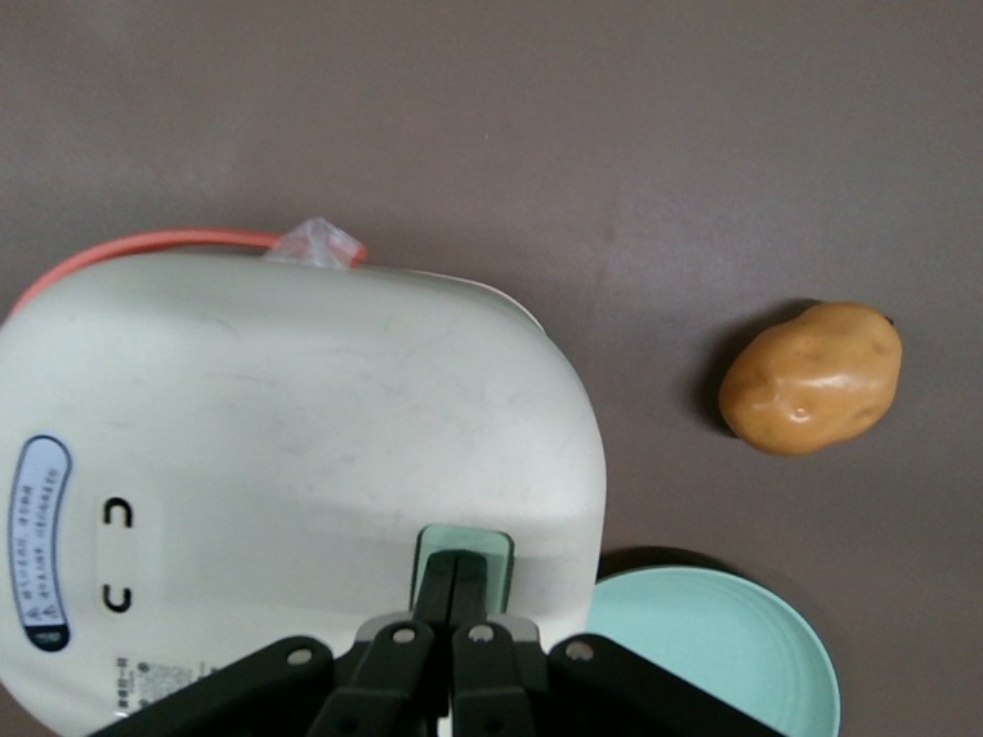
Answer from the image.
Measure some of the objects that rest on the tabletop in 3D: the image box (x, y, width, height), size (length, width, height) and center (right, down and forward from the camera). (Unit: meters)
1. yellow potato: [719, 302, 183, 152]; [0.086, 0.060, 0.055]; [0.157, 0.004, 0.302] m

